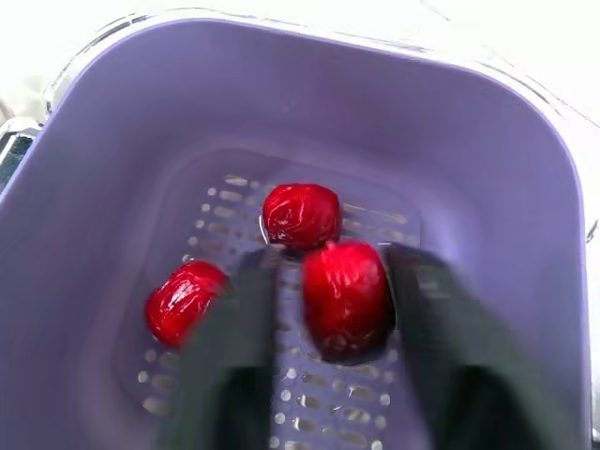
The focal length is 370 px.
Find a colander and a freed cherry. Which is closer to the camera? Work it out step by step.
Colander: pixel (146, 175), depth ≈ 15.1 cm
Freed cherry: pixel (180, 302), depth ≈ 12.5 cm
Depths: 12.5 < 15.1
Closer: freed cherry
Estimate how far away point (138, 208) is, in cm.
15.0
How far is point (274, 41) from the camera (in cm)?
11.0
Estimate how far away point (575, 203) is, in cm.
9.3
